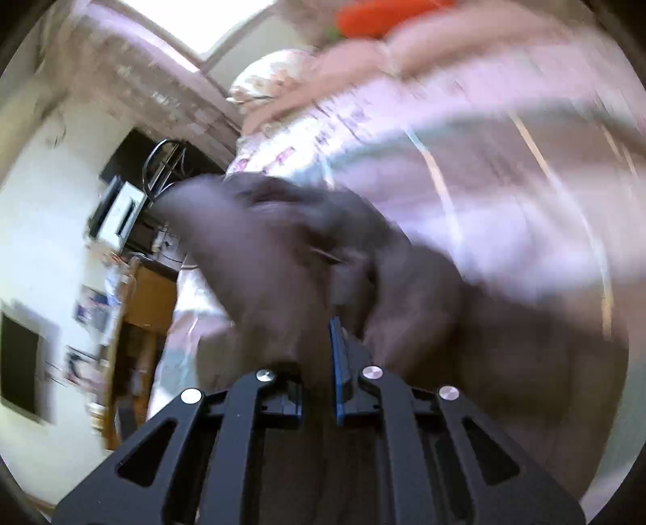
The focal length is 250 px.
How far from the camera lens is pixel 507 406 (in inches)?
4.24

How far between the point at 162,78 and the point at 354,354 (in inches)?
60.14

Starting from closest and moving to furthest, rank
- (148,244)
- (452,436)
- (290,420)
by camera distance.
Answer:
(452,436) < (290,420) < (148,244)

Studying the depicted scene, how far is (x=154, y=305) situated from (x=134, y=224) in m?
0.504

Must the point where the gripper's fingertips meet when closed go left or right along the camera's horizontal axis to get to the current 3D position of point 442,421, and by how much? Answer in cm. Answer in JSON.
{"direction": "right", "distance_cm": 3.4}

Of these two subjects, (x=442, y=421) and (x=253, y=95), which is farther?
(x=253, y=95)

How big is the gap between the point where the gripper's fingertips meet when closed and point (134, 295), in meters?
1.430

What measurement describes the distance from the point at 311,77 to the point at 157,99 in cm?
101.7

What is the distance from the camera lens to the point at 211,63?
0.972 meters

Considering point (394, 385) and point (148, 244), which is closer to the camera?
point (394, 385)

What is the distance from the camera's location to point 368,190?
13.62 inches

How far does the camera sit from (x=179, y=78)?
0.895m

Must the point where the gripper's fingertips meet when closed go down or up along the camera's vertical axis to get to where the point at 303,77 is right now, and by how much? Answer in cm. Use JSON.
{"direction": "up", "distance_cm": 68.4}

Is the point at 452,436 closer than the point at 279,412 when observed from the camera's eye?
Yes

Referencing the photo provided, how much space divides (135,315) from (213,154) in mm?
1075

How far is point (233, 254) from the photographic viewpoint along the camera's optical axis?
0.125 meters

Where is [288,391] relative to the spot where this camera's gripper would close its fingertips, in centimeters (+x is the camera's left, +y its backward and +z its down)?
(1.1, 5.3, 0.6)

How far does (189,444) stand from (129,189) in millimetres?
1643

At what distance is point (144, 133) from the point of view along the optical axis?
1289 millimetres

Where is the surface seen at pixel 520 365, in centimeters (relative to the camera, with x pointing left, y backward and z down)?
(-13.8, -11.6, 6.7)

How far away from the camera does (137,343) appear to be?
1.176m

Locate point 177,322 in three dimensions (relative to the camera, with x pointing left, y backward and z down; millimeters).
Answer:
(253, -399, 101)

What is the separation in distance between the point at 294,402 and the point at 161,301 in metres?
1.475

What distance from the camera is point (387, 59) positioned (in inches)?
21.63

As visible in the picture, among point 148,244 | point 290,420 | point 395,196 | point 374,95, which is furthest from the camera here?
point 148,244

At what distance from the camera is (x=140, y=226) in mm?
1246

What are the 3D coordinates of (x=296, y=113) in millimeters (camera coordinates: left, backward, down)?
(69, -769, -543)
